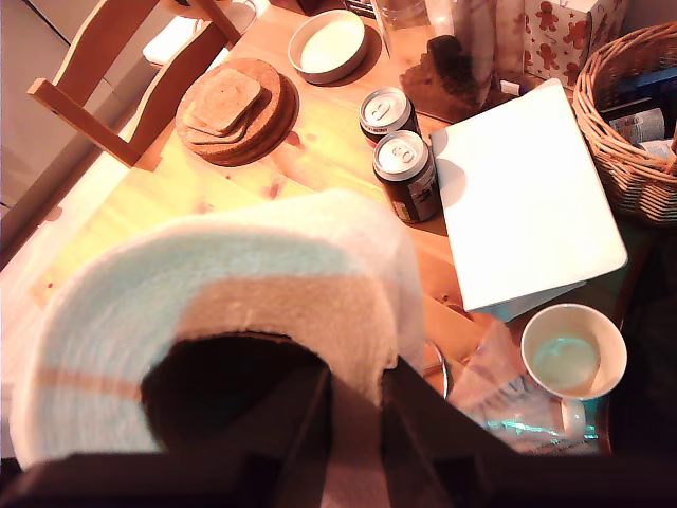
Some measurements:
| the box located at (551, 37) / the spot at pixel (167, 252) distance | 58 centimetres. |
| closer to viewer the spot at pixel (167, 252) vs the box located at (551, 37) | The spot at pixel (167, 252). |
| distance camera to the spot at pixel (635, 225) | 50 centimetres. |
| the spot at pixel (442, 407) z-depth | 9 centimetres. |
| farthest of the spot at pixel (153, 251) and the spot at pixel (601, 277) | The spot at pixel (601, 277). |
